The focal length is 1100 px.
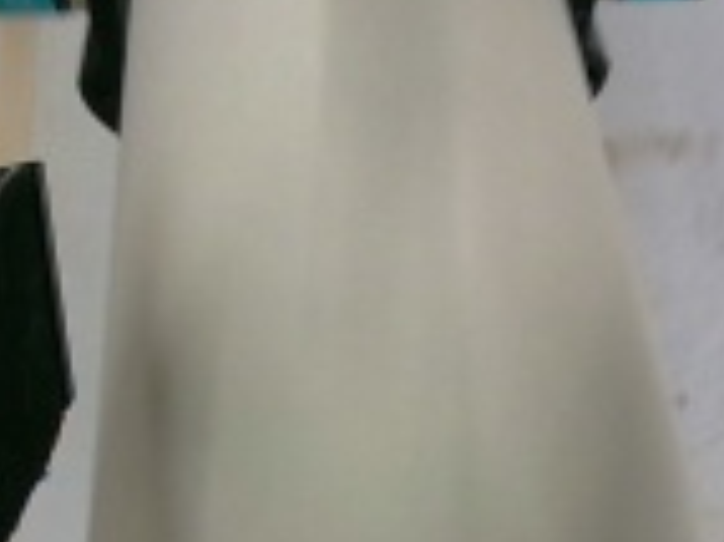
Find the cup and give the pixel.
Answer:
(372,311)

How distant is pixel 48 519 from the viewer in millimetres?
248

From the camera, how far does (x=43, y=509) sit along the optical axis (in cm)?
24.9

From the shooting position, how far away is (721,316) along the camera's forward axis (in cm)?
25.4

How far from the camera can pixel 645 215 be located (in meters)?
0.262

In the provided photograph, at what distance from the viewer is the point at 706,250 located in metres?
0.259

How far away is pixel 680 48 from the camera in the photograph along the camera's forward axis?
0.275 m
